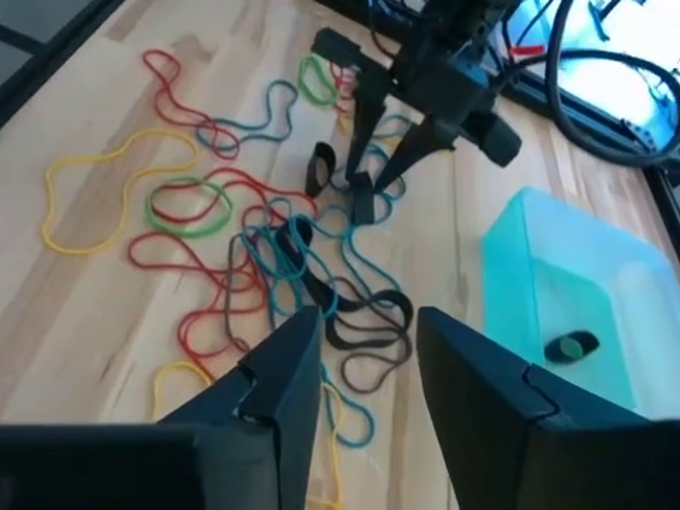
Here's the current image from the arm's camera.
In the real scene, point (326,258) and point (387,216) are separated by 85 mm, point to point.
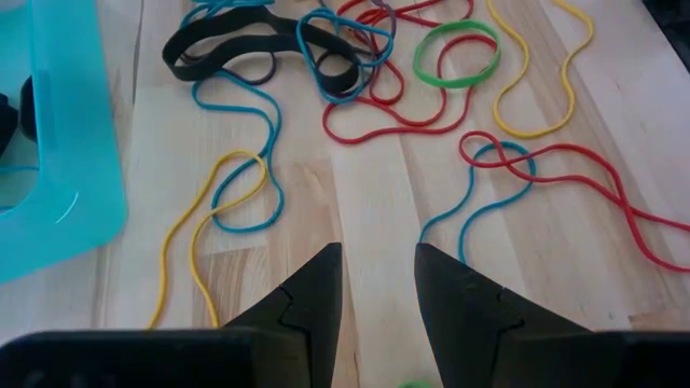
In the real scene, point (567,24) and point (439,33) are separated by 88 mm, point to point.
